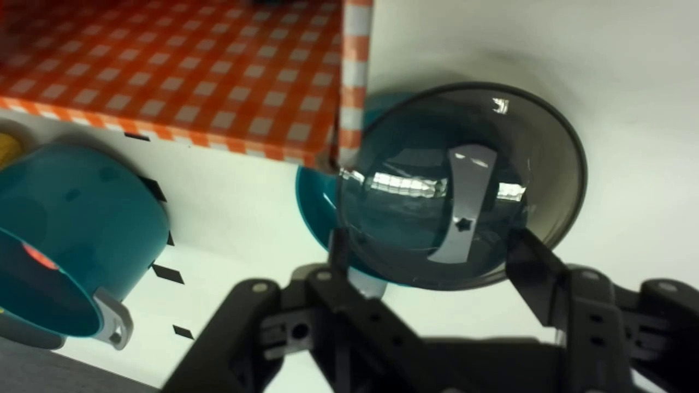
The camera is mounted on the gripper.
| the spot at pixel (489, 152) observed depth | 157 mm |
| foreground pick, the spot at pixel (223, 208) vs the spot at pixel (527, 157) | The spot at pixel (527, 157) |
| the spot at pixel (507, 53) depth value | 166 mm |
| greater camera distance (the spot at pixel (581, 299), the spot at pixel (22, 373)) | The spot at pixel (22, 373) |
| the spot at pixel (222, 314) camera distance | 103 mm |
